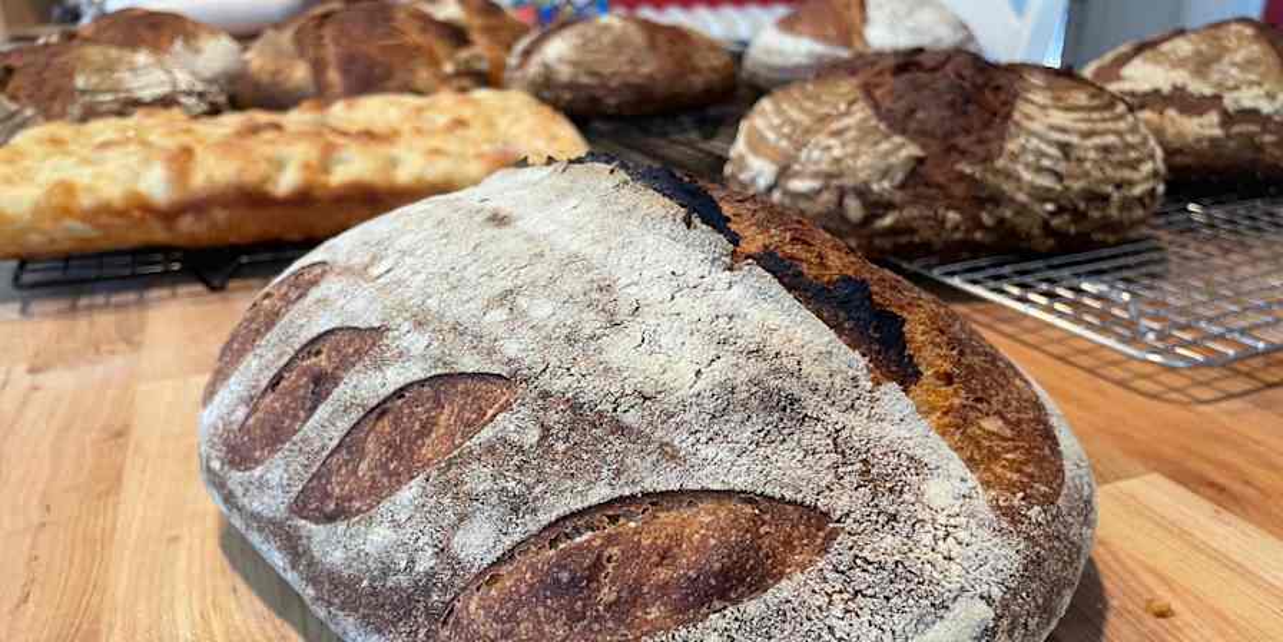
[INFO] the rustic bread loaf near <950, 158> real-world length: 23 centimetres.
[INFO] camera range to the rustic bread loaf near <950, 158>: 78 centimetres.
